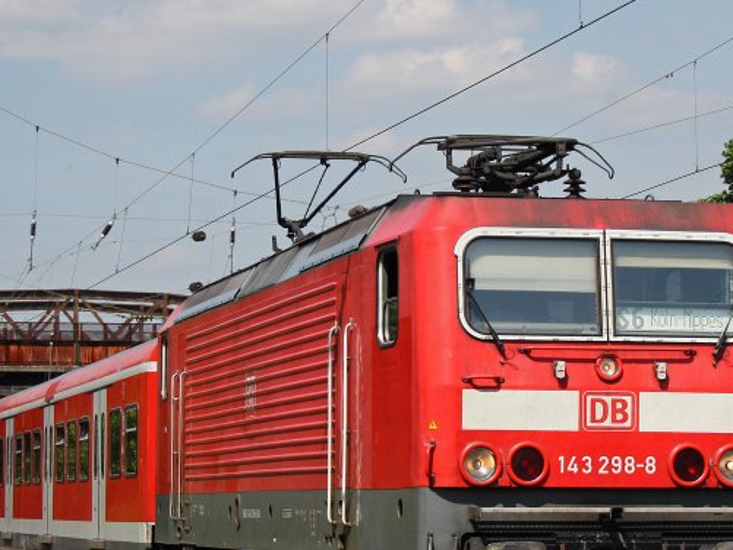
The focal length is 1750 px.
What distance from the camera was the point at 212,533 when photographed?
55.6 feet

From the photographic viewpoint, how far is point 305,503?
13.8 metres

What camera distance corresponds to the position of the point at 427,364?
11525mm

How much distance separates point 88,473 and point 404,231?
12.7m

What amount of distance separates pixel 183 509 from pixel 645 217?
300 inches

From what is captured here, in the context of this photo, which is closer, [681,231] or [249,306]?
[681,231]

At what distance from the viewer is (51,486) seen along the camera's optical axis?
26.6 metres

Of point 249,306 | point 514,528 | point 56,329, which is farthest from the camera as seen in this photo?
point 56,329

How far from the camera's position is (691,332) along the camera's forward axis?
1202 cm

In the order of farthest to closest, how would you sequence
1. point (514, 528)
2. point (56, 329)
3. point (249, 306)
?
point (56, 329)
point (249, 306)
point (514, 528)

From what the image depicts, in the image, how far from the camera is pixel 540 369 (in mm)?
11660

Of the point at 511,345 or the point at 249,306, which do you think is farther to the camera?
the point at 249,306

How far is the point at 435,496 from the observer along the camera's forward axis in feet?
37.2

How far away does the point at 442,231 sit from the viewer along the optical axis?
1175 centimetres

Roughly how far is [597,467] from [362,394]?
6.15ft

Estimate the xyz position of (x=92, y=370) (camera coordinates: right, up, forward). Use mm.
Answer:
(-3743, -1316, 24273)

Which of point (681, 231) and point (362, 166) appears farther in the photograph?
point (362, 166)

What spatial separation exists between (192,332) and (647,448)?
25.2ft

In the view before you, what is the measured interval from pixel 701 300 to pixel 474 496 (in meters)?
2.20

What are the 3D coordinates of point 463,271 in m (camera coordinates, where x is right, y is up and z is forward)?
(0.65, 0.02, 11.70)

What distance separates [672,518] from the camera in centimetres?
1167

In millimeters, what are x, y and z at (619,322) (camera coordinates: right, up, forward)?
(1732, -325, 11883)

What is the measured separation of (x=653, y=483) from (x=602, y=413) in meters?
0.59
